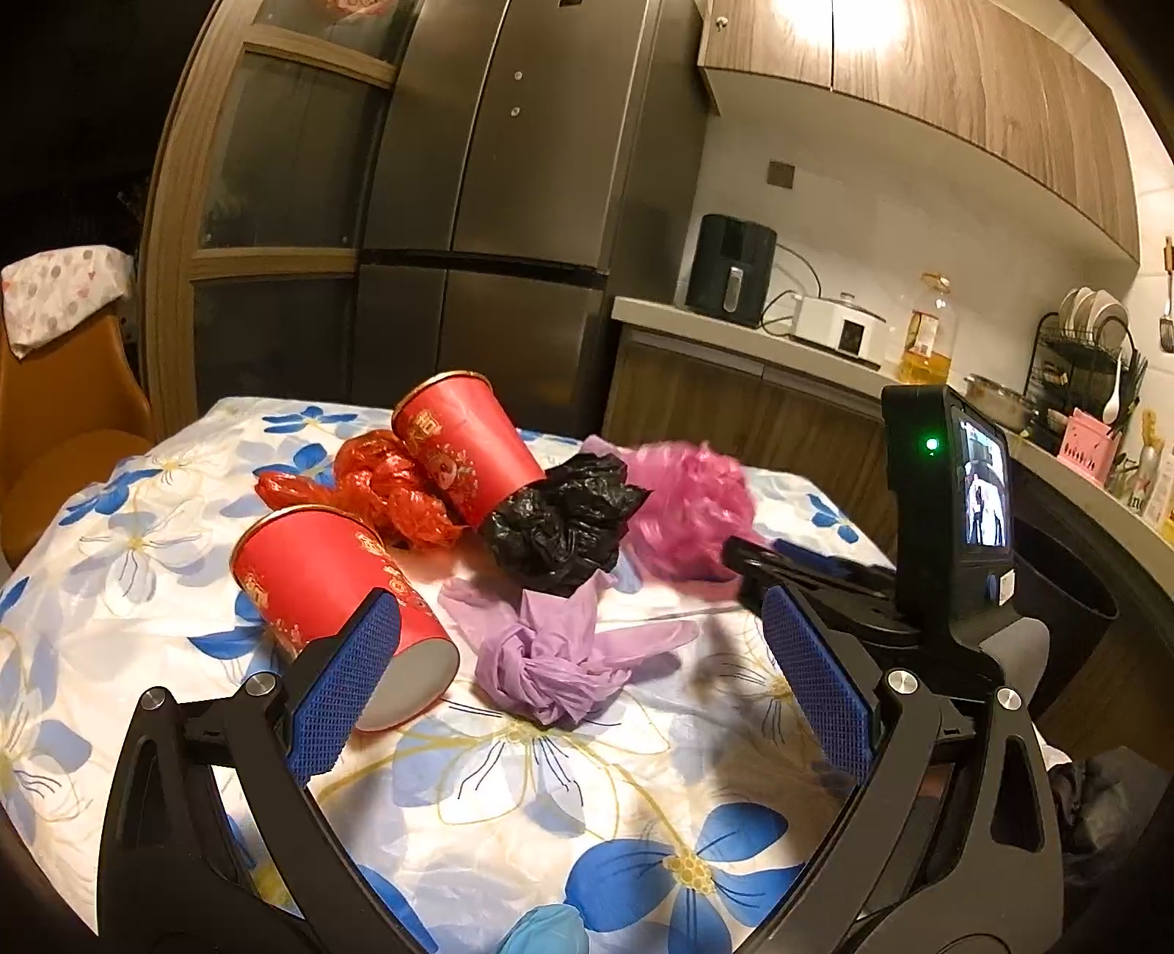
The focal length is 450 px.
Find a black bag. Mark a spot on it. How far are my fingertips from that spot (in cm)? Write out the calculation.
Where the fingertips would meet: at (581, 583), depth: about 13.1 cm
Black bag: at (566, 522), depth: about 22.9 cm
Forward = object depth - fingertip depth = 22.9 - 13.1 = 9.8 cm
Right of the fingertips: about -0.8 cm
Down from the fingertips: about -0.6 cm
Distance = sqrt(forward^2 + right^2 + down^2) = sqrt(9.8^2 + (-0.8)^2 + (-0.6)^2) = 9.9 cm
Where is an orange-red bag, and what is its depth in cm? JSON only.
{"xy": [382, 492], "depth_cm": 23.1}
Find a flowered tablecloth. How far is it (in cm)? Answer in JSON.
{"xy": [558, 793], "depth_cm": 13.2}
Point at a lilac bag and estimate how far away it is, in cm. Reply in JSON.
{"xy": [551, 661], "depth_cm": 16.5}
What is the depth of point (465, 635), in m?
0.199
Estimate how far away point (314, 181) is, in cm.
85.8
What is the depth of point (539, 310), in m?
0.851
